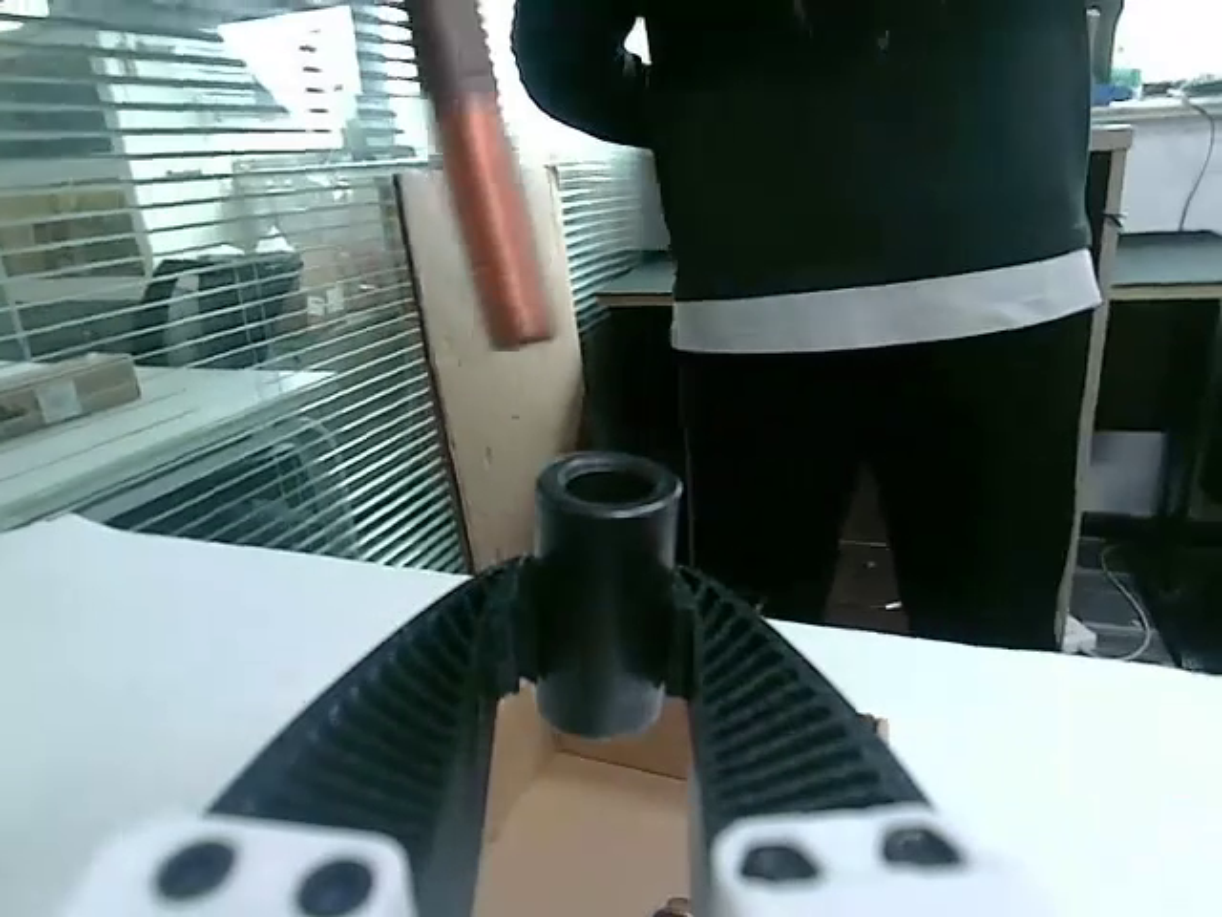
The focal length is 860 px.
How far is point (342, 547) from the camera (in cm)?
138.1
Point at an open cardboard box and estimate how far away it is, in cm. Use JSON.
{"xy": [573, 851], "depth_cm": 36.3}
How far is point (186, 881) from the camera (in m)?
0.069
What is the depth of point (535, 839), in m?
0.371
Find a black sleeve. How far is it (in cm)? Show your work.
Position in the image: (608, 574)
Endpoints: (604, 738), (610, 454)
Apparent span = √((610 − 604)² + (738 − 454)²) = 284 px
True span ≈ 4.5 cm
Depth = focal length × true span ÷ apparent span = 860 × 4.5 ÷ 284 = 13.6 cm
